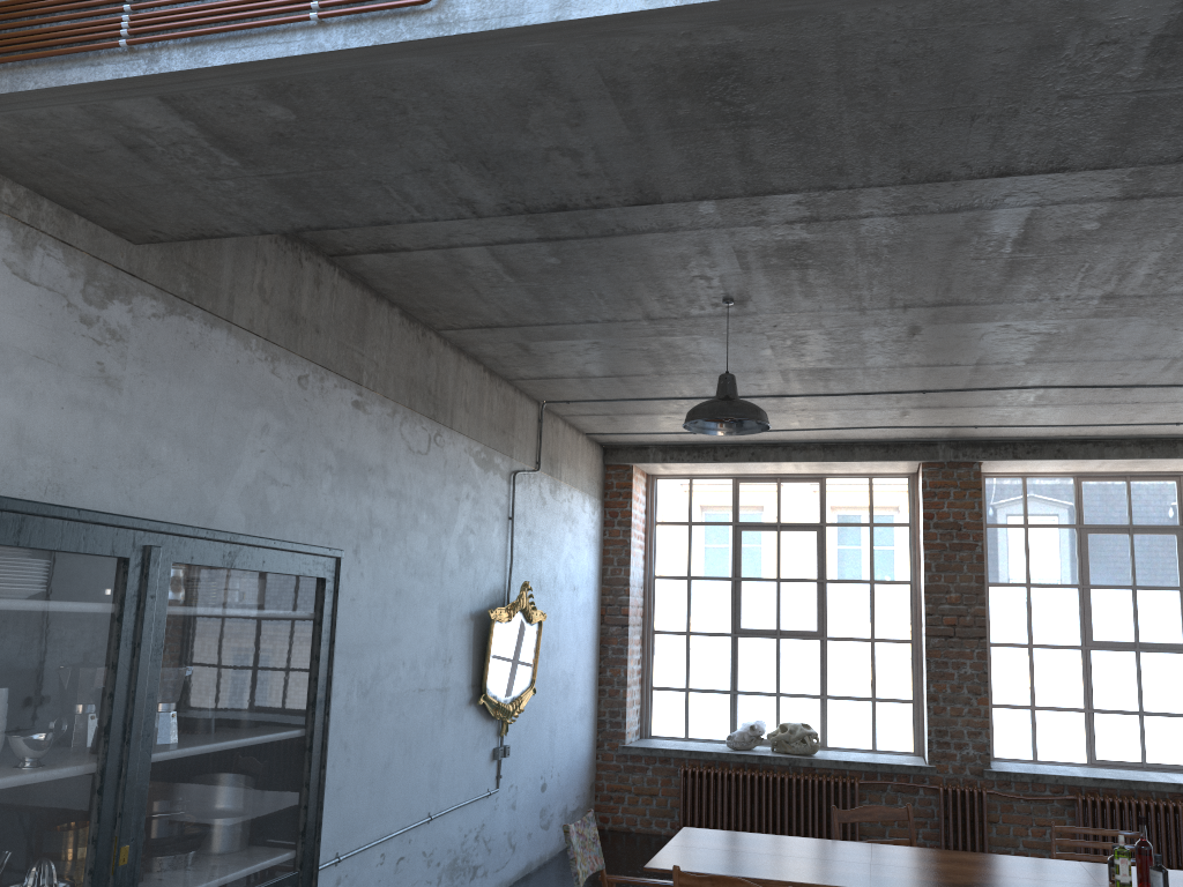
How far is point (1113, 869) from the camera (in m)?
4.830
